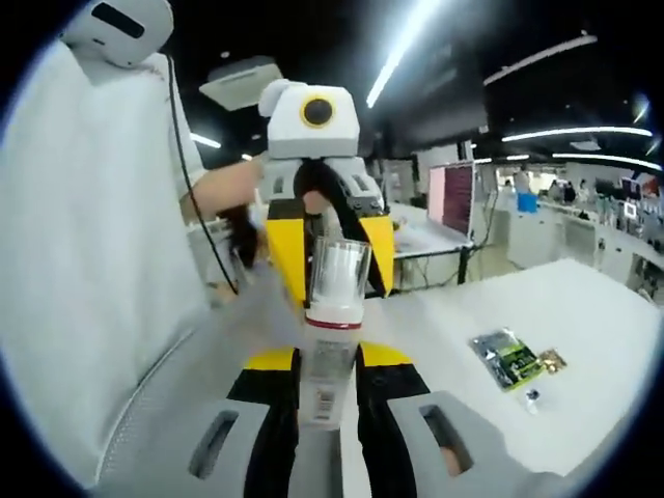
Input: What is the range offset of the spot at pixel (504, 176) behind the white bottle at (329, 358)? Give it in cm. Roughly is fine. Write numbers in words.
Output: Three hundred thirty-four centimetres
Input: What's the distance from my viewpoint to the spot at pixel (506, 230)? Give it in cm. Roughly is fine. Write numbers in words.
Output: Two hundred forty-eight centimetres
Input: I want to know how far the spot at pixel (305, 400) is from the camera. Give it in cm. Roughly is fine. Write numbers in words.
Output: Nine centimetres
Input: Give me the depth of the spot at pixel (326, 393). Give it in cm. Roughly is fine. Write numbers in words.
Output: Nine centimetres
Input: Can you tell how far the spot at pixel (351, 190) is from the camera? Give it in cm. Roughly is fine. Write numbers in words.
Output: Fifteen centimetres
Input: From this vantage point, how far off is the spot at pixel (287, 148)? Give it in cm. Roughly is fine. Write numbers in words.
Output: Sixteen centimetres
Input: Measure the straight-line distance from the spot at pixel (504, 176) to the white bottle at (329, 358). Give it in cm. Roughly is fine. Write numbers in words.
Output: Five hundred thirty-four centimetres
